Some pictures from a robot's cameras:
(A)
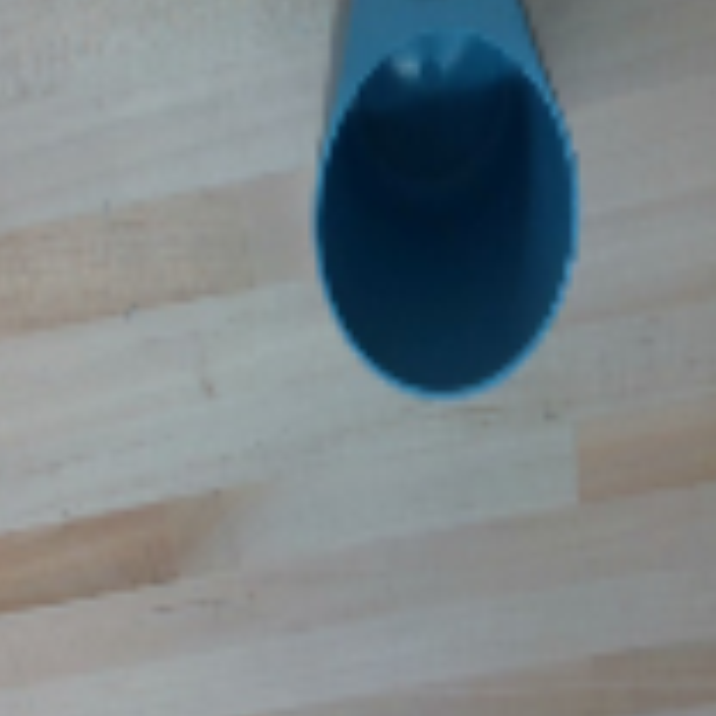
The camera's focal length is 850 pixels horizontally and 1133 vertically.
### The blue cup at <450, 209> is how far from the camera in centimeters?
About 33.9 centimeters

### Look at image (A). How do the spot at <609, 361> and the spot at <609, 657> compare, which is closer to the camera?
The spot at <609, 361>

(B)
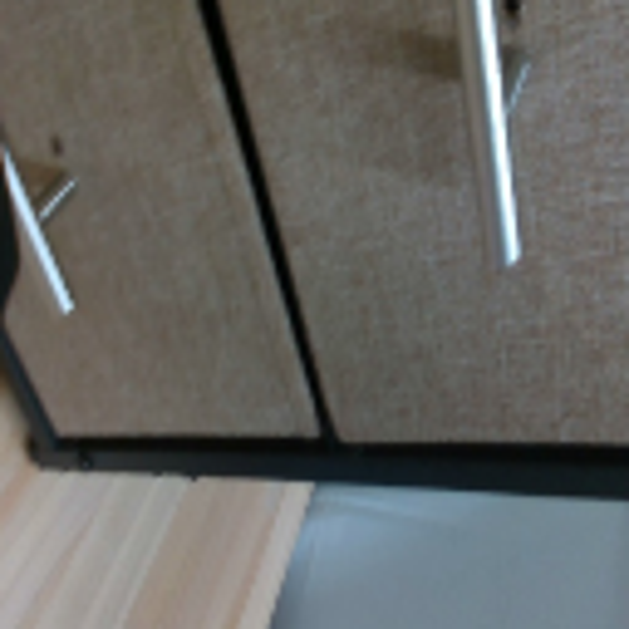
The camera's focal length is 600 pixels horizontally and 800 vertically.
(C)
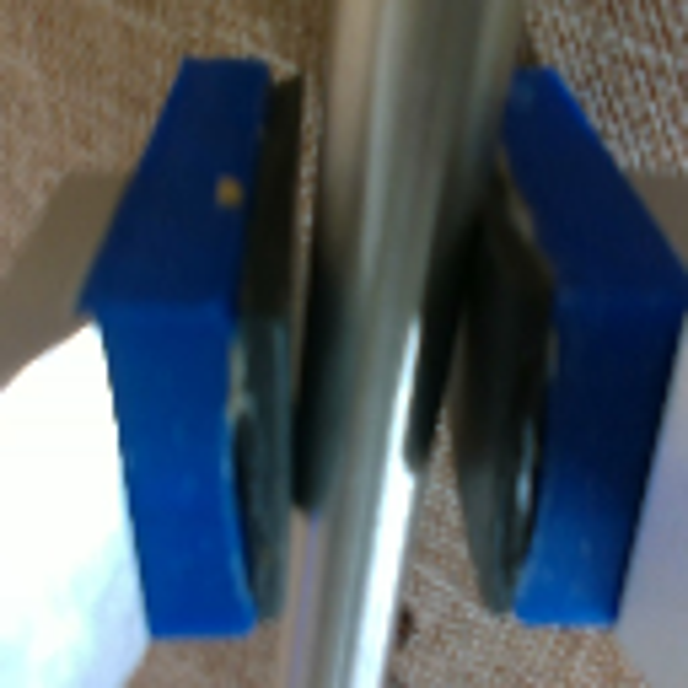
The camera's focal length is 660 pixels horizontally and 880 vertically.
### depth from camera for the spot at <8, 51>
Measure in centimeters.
About 24.8 centimeters

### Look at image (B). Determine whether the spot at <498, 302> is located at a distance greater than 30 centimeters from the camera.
No

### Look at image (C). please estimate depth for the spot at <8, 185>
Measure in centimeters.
About 26.8 centimeters

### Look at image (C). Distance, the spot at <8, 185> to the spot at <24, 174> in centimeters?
About 0.9 centimeters

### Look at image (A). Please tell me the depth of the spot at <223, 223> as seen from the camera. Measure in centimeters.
About 35.5 centimeters

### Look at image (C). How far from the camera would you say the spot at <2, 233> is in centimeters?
About 27.6 centimeters

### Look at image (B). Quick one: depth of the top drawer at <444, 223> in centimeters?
About 23.1 centimeters

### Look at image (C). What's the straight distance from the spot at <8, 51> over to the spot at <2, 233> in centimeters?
About 5.7 centimeters

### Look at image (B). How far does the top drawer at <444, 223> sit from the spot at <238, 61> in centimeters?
About 9.1 centimeters

